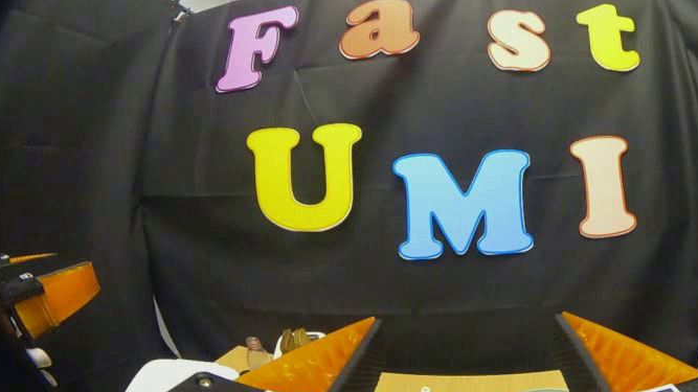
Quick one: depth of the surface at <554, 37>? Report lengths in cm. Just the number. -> 75.2
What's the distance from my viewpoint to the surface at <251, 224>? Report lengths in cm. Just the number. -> 98.3
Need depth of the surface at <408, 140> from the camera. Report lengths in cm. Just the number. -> 85.5
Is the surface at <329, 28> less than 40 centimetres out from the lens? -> no
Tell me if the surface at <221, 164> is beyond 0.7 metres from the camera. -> yes
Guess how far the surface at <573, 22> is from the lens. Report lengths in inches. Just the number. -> 28.8
